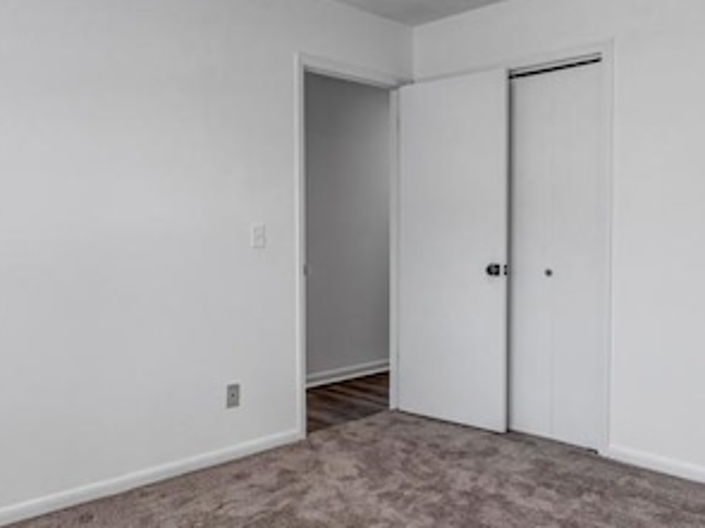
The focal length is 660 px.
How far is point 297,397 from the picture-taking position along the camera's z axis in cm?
380

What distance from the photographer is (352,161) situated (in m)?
5.50

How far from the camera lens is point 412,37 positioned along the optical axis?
4.38m

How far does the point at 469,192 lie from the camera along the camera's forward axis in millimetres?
3942

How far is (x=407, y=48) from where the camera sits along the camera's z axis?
435 cm

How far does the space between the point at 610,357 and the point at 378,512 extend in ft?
4.70

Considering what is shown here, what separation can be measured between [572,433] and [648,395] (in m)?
0.58

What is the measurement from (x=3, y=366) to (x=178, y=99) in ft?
4.63

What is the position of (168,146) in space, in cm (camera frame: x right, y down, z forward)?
(-86, -56, 328)

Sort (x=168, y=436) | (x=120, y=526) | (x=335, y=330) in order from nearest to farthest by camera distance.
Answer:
(x=120, y=526)
(x=168, y=436)
(x=335, y=330)

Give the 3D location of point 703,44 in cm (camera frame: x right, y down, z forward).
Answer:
(165, -103, 292)

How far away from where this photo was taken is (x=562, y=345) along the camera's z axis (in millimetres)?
3658

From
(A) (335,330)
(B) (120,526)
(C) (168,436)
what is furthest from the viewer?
(A) (335,330)

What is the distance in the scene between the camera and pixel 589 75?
3485 mm

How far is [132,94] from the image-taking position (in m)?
3.16

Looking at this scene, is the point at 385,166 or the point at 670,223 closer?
the point at 670,223

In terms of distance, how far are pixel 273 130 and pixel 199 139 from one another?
1.45 ft

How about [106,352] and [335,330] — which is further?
[335,330]

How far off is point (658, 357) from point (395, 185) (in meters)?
2.01

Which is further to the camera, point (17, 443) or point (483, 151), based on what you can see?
point (483, 151)

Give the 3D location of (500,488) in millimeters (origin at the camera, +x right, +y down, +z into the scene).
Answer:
(695, 1036, 3010)

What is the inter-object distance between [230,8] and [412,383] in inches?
97.6

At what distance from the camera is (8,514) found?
2.85 meters
